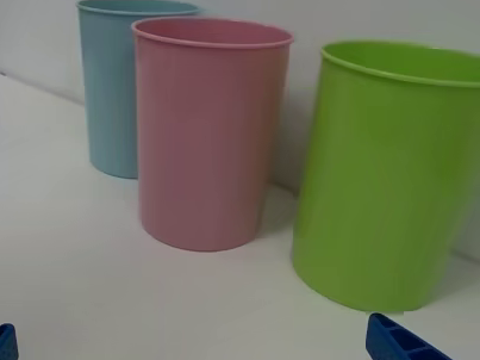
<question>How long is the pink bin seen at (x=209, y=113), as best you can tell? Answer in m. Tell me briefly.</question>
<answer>About 0.267 meters, I think.</answer>
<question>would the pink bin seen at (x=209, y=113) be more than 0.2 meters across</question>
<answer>No</answer>
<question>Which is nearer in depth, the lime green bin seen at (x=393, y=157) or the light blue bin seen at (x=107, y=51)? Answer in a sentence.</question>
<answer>The lime green bin is the nearer one.</answer>
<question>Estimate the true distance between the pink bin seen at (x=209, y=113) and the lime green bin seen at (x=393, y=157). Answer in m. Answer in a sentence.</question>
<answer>My estimate is 0.164 meters.</answer>
